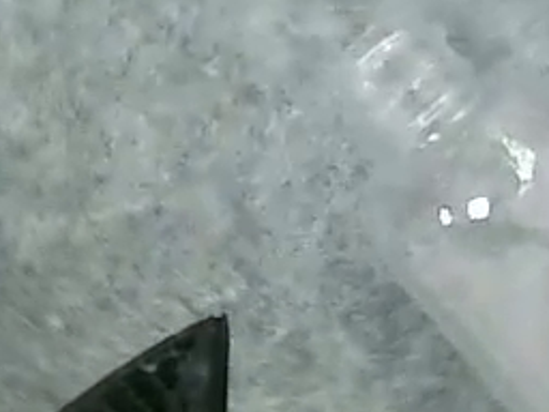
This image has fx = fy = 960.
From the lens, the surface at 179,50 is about 19 centimetres away.
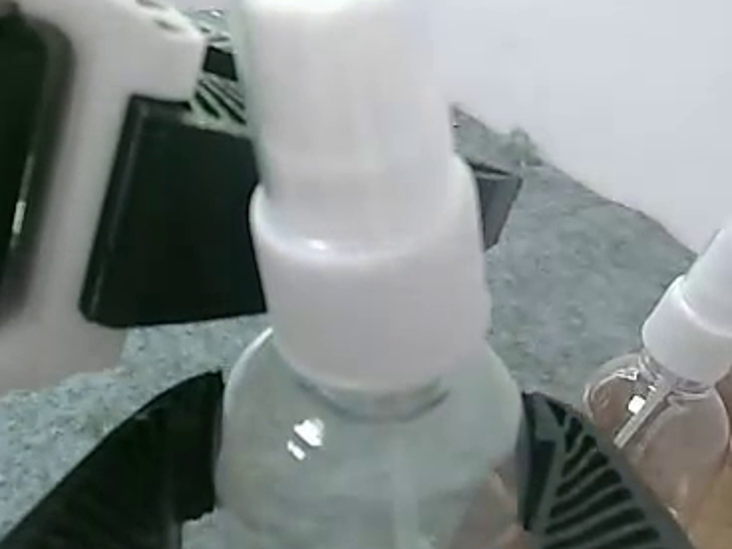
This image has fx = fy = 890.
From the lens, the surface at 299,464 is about 11 centimetres away.
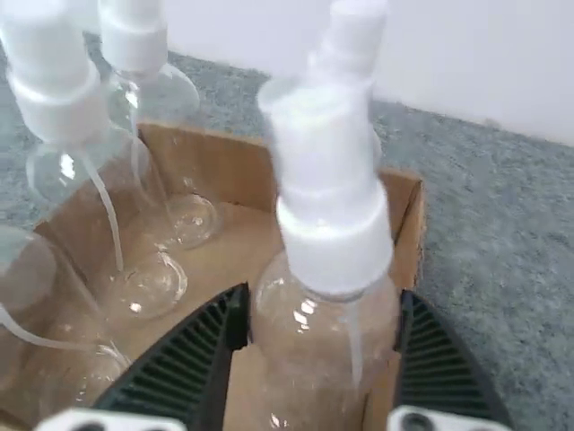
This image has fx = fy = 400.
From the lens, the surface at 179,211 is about 26 centimetres away.
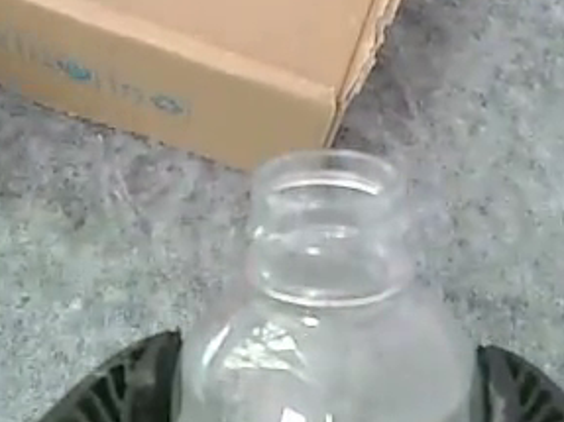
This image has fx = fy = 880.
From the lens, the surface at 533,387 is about 12 centimetres away.
